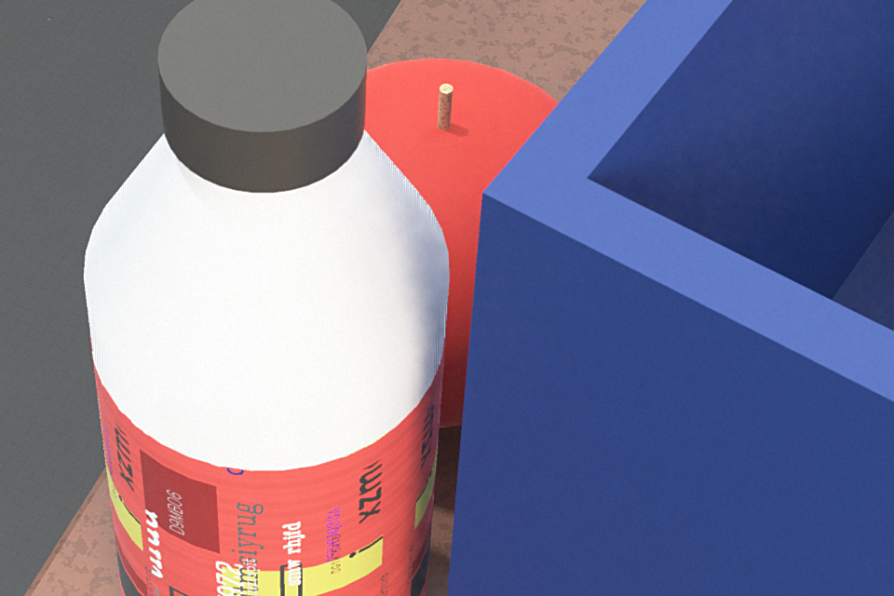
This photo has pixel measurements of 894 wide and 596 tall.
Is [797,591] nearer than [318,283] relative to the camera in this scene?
Yes

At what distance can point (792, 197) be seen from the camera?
42.2cm

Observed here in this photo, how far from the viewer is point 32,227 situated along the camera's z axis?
156.7 cm

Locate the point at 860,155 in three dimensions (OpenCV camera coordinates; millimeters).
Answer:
(82, -28, 459)

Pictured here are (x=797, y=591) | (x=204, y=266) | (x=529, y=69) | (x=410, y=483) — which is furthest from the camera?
(x=529, y=69)

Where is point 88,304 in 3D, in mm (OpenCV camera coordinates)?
(-56, 1, 364)

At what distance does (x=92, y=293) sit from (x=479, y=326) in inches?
2.88

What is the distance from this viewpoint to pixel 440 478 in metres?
0.477

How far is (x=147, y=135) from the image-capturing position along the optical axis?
162.4cm

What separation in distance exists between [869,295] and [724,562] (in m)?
0.194

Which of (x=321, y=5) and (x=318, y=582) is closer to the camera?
(x=321, y=5)

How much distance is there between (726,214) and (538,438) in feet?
0.227

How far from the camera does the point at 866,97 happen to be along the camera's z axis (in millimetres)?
438

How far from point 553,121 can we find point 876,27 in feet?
0.420

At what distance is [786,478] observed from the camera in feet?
0.999

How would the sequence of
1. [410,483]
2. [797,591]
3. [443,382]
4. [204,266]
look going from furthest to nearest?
[443,382] > [410,483] > [204,266] > [797,591]

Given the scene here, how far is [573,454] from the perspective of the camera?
329 mm

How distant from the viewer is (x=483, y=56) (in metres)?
0.553

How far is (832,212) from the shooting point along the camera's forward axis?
461mm

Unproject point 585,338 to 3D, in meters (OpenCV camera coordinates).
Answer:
(0.018, 0.005, 0.309)

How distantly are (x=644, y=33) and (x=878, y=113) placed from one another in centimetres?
14.8

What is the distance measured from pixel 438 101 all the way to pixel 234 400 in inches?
4.51
